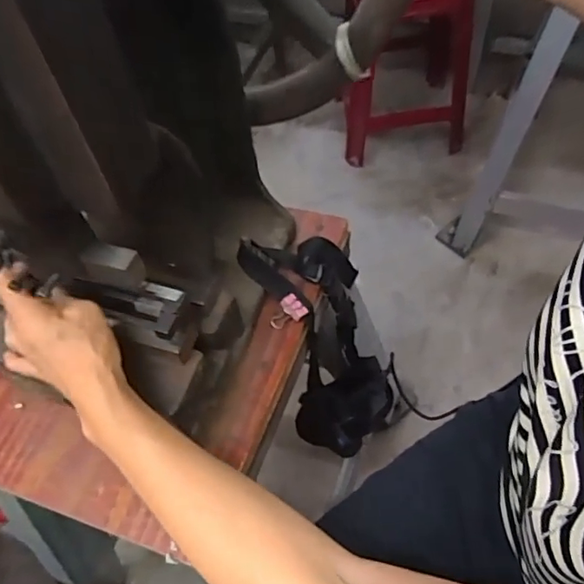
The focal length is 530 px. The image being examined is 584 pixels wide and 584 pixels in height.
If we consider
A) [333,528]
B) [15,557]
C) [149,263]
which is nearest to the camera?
[149,263]

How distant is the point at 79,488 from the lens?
45.5 cm

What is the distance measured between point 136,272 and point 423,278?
106.5 cm

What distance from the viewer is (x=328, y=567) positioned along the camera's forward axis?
0.281 m

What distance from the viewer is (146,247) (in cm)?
46.3

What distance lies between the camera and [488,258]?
1379mm

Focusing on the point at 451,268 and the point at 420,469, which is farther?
the point at 451,268

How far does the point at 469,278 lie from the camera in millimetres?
1350

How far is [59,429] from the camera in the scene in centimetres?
49.2

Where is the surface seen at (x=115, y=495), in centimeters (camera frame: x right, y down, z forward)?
(-16.1, 18.8, 45.2)

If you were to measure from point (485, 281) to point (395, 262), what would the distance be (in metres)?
0.227

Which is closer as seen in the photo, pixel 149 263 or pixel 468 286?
pixel 149 263

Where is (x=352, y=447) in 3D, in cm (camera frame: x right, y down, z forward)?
(8.4, 21.9, 69.9)

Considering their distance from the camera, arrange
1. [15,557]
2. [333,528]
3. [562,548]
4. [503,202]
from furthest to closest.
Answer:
[503,202] → [15,557] → [333,528] → [562,548]

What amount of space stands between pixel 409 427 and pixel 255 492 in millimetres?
834

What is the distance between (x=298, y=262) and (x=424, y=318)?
784 mm

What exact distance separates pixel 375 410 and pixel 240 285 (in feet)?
1.053

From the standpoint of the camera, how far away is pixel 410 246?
1416mm

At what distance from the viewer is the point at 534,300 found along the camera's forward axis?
1.281m

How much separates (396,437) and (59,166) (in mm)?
920

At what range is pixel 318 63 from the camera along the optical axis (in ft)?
1.701

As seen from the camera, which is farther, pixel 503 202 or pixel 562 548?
pixel 503 202

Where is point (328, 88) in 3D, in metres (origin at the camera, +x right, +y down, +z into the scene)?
(0.034, -0.182, 0.535)
